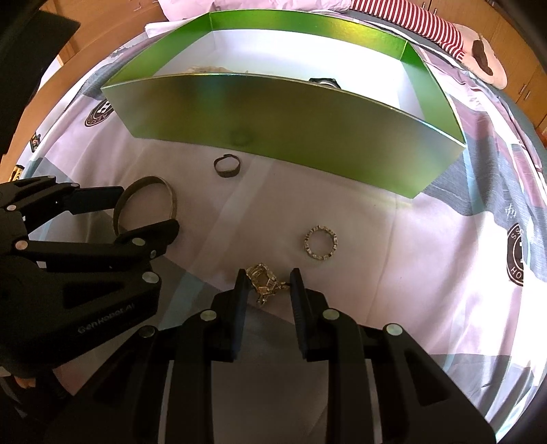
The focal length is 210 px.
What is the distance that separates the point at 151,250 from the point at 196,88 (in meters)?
0.099

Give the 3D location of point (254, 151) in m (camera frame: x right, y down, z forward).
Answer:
(-0.012, -0.054, 0.155)

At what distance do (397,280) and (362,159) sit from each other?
0.281 ft

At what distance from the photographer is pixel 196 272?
127mm

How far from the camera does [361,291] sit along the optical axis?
12.0 cm

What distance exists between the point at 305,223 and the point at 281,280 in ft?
0.133

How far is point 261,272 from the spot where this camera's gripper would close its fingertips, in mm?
12

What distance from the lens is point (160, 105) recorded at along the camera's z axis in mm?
124

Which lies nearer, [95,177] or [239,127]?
[239,127]

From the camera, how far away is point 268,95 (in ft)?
0.330

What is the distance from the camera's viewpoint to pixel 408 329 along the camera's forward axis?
0.352 ft

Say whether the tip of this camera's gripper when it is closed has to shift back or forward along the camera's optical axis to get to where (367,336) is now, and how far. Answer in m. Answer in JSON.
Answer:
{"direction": "back", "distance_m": 0.061}

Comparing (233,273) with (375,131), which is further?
(233,273)

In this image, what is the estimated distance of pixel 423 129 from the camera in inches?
3.28

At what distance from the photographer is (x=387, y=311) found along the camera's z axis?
4.48 inches

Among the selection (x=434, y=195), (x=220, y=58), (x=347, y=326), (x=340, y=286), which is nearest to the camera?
(x=347, y=326)

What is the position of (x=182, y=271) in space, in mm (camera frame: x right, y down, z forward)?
(-58, 32, 127)

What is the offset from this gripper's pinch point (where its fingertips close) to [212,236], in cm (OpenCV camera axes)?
(-4.0, -2.7, 0.6)

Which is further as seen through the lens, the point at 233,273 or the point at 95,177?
the point at 95,177

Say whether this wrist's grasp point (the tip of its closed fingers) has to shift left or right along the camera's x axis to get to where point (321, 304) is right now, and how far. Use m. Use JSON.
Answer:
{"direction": "right", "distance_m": 0.022}

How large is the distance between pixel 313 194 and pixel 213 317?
0.104m

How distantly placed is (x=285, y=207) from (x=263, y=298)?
6.1cm

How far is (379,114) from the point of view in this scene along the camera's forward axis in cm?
8.8

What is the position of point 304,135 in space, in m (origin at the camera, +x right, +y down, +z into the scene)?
(0.021, -0.054, 0.123)

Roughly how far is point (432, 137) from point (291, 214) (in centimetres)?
10.3

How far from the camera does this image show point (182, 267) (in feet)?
0.419

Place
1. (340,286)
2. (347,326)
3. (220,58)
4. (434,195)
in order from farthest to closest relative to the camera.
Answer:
1. (220,58)
2. (434,195)
3. (340,286)
4. (347,326)
